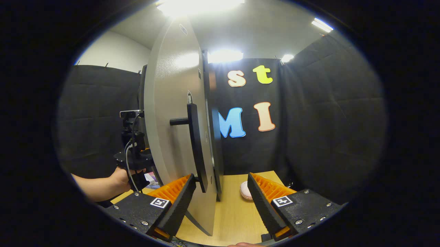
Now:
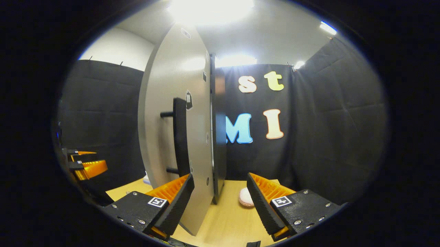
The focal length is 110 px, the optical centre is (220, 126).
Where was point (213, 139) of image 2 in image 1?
[211, 136]
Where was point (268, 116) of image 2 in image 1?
[259, 109]
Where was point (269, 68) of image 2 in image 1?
[257, 62]
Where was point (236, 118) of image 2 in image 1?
[228, 113]
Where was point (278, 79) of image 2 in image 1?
[267, 73]
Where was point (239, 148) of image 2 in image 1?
[233, 142]
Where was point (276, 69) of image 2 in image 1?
[265, 63]
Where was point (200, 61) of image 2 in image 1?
[195, 58]
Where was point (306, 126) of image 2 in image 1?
[297, 117]
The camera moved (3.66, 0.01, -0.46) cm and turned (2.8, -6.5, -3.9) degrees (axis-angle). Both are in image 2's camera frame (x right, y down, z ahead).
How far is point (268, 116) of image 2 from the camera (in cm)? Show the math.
In image 1: (259, 109)
Lens distortion: small
With the camera's turn undone = (259, 109) rotated by (-2.8, 6.5, 3.9) degrees = (274, 117)
Parallax in x = 274 - 268 = 6 px, too small to triangulate
Depth ≈ 87.5 cm
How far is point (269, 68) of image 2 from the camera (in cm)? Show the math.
In image 1: (257, 62)
Lens distortion: too large to triangulate
Depth ≈ 95.4 cm
